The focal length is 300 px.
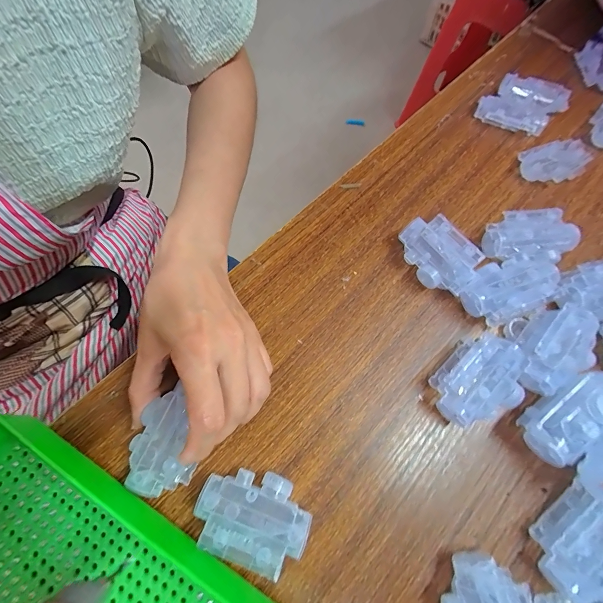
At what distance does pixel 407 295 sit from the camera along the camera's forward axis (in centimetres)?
26.0

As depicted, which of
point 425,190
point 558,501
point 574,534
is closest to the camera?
point 574,534

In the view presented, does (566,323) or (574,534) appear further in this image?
(566,323)

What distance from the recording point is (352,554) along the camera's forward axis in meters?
0.198

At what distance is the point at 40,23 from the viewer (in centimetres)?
15.9

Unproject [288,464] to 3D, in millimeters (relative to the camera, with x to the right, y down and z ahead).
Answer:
(-10, 116, 217)

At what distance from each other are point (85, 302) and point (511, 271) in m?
0.405

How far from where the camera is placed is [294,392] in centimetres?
23.5

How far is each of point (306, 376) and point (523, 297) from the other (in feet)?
0.575

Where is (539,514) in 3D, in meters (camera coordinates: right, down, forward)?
(0.159, 0.142, 0.204)

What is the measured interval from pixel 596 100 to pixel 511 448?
39.5 cm

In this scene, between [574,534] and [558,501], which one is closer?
[574,534]

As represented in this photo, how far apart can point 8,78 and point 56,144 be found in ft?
0.128

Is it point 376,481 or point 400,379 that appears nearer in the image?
point 376,481

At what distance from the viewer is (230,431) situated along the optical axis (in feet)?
0.647

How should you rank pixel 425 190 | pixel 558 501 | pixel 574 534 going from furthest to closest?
pixel 425 190, pixel 558 501, pixel 574 534

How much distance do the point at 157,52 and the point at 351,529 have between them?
365mm

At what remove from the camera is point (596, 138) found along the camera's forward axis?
1.041 ft

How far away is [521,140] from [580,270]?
16.6 cm

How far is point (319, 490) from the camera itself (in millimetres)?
212

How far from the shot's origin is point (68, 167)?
20.9 centimetres

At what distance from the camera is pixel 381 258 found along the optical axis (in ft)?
0.891

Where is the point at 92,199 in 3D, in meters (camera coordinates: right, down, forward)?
(-0.188, -0.092, 0.275)
